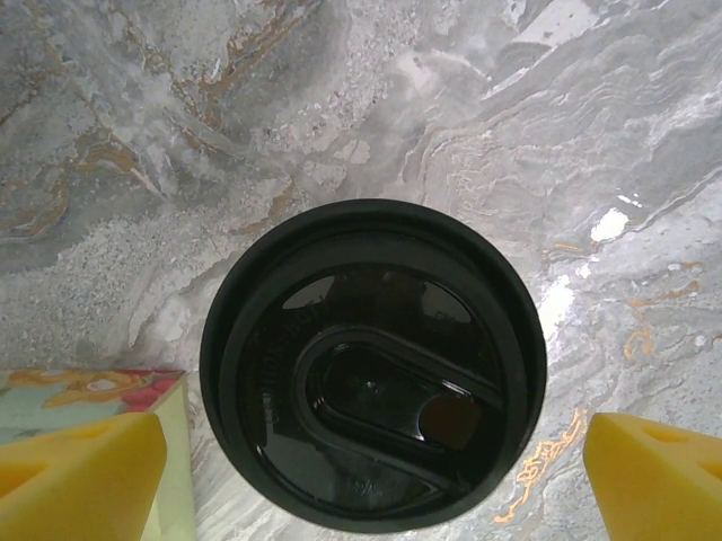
Input: Identify whichever of the takeout coffee at 372,361 and the point at 308,125 lies farther from the camera.
Output: The point at 308,125, I'd say.
Input: Let me know the depth of the point at 458,113. Use centimetres.
Output: Maybe 20.9 cm.
Input: How far off is the point at 588,219 from the takeout coffee at 372,361, in centimetres?
Output: I get 16.2 cm.
Input: Give me the range from the camera to the point at 634,40. Use centimetres.
Output: It's 20.2 cm away.
Input: Camera-to-point at 422,291 range, in centimetres?
Output: Approximately 9.9 cm.
Input: The point at 342,459 vs the point at 588,219, which is nearer the lens?
Output: The point at 342,459 is closer to the camera.
